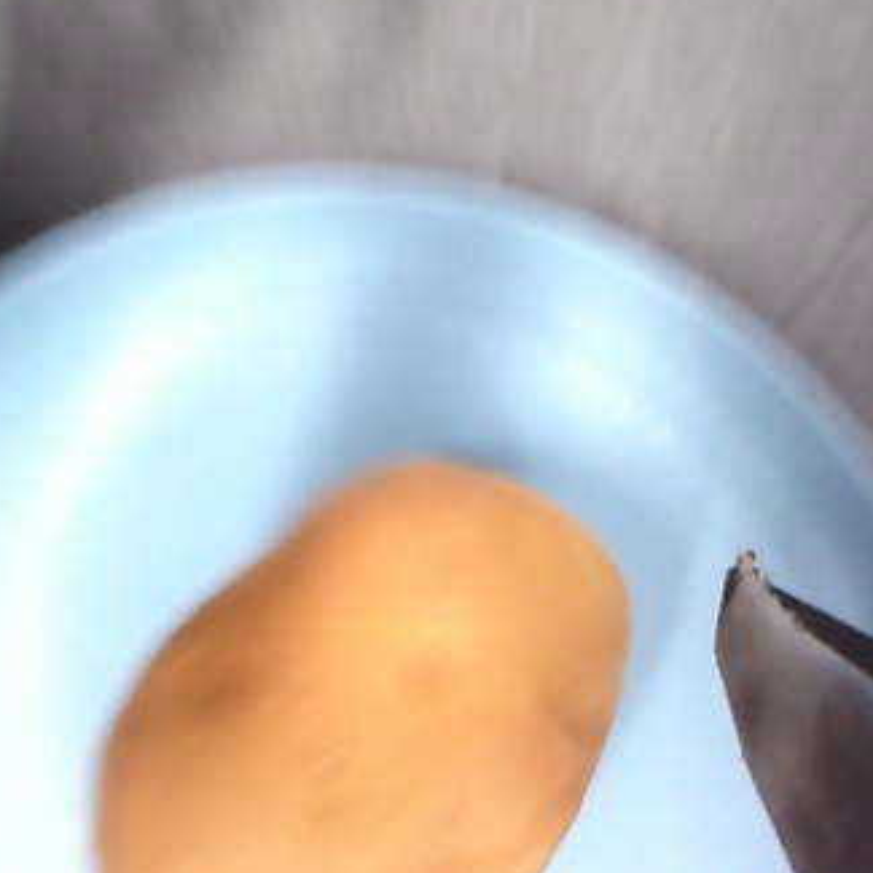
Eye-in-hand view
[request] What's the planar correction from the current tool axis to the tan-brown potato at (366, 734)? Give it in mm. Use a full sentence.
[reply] To center the tan-brown potato at (366, 734) on the tool axis, the gripper moves 9 mm right and 29 mm down.
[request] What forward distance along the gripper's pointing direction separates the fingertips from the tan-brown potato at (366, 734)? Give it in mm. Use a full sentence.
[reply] Moving straight along its axis, the tool tip reaches the level of the tan-brown potato at (366, 734) after 15 mm.
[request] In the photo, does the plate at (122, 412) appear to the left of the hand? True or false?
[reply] True.
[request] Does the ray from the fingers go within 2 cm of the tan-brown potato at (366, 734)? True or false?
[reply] False.
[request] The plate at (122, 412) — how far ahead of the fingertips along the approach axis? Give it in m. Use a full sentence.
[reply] The along-axis distance from the fingertips to the plate at (122, 412) works out to 0.094 m.
